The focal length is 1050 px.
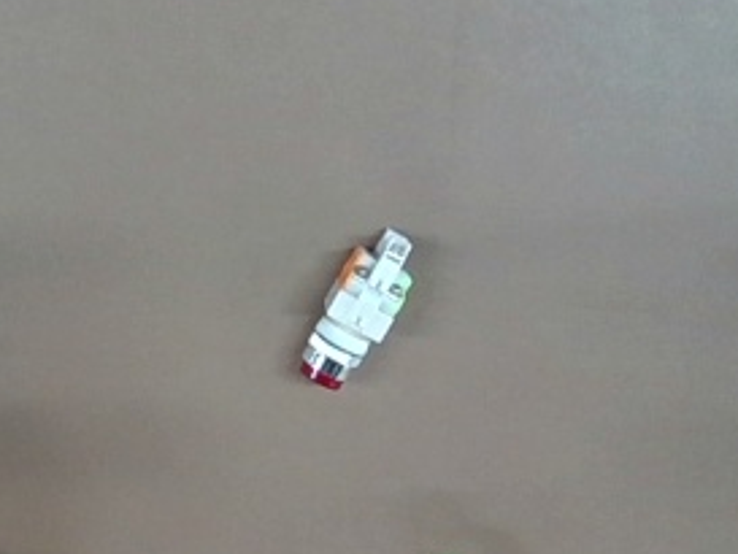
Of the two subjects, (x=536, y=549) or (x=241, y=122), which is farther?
(x=536, y=549)

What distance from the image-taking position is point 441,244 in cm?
53.6

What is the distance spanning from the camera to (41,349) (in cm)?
52.8

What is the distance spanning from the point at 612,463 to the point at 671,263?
0.11m

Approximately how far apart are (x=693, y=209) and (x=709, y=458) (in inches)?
5.24

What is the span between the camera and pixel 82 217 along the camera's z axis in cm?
51.8

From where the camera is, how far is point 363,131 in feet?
1.72

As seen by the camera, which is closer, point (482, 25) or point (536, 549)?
point (482, 25)

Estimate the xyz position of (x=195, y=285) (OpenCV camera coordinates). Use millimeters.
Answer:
(-89, 4, 529)

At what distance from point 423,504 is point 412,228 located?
148 millimetres

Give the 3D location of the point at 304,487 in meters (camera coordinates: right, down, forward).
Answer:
(-0.035, 0.112, 0.553)

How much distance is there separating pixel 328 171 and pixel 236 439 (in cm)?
14.7

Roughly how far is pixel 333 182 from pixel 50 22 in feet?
0.52

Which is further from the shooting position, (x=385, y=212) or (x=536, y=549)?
(x=536, y=549)

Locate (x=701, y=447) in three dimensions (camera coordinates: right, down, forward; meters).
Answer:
(0.174, 0.090, 0.567)

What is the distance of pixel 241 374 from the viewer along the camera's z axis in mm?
539

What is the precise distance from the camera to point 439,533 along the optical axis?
56.3 cm

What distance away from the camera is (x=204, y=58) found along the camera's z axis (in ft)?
1.67

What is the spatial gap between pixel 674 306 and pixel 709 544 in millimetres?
134

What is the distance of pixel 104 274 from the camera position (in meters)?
0.52

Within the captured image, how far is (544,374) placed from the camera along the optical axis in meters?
0.55
